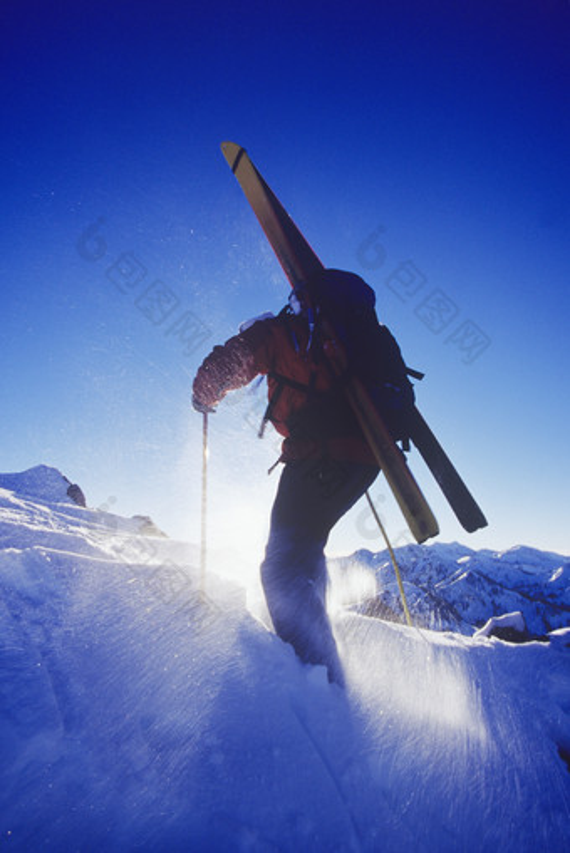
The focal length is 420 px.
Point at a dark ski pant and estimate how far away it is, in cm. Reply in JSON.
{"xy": [305, 552], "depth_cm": 147.0}
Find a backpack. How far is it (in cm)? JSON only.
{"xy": [367, 346], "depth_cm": 161.0}
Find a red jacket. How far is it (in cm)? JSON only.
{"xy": [287, 387], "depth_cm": 158.8}
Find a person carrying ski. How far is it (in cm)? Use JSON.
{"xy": [307, 441], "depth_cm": 152.2}
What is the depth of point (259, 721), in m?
0.910
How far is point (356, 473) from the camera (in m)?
1.555
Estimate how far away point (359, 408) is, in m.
1.543
